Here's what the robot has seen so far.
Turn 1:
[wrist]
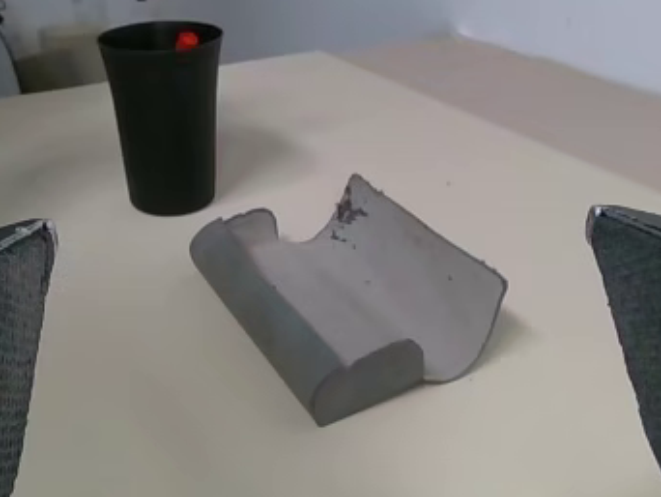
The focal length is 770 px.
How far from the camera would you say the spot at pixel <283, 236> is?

48 centimetres

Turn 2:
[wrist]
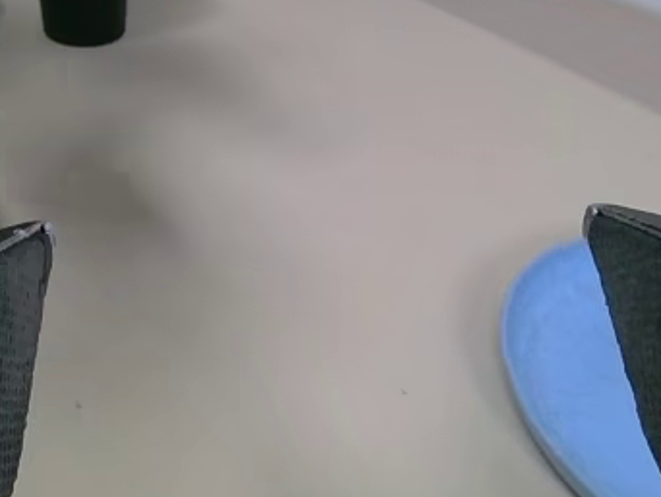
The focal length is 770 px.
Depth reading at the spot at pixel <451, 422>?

30 centimetres

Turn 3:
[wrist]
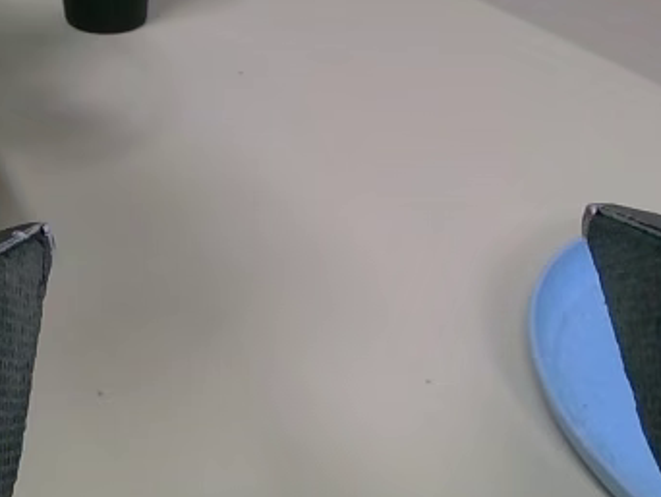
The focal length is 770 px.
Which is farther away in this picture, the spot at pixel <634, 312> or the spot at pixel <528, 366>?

the spot at pixel <528, 366>

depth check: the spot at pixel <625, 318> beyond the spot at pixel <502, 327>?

no

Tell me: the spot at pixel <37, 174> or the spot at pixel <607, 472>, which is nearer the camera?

the spot at pixel <607, 472>

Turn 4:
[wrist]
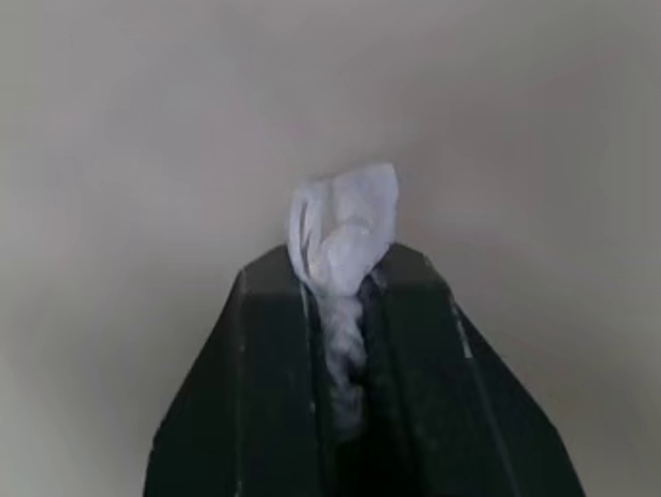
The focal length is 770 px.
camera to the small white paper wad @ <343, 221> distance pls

9 centimetres

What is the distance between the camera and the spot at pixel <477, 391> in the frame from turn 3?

30 centimetres

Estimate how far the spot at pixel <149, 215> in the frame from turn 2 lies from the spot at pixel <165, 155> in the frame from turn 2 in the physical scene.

6 centimetres

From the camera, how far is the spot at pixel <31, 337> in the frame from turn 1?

9 centimetres

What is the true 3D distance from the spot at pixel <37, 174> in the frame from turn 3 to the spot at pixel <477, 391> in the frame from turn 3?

24 centimetres

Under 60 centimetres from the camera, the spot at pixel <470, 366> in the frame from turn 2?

yes

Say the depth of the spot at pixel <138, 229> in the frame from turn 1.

48 centimetres

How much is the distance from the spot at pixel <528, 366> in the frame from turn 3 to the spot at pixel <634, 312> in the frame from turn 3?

23 centimetres

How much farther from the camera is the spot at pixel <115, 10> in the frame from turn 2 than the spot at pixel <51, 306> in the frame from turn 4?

42 centimetres

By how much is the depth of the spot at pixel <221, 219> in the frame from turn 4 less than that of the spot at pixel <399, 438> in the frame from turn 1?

22 centimetres

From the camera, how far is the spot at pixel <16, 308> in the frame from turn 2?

8 centimetres

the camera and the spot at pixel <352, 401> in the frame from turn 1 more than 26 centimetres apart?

yes

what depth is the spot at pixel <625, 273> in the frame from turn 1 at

10 centimetres

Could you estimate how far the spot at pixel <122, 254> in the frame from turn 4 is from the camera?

11 centimetres

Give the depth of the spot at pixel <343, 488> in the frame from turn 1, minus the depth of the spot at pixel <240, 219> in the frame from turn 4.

19 centimetres

